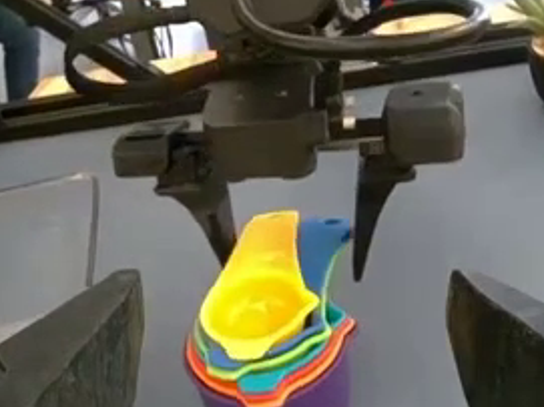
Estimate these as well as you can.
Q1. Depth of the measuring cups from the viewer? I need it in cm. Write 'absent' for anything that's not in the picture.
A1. 29.9 cm

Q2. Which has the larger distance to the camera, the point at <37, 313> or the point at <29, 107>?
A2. the point at <29, 107>

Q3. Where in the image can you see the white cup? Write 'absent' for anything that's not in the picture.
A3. absent

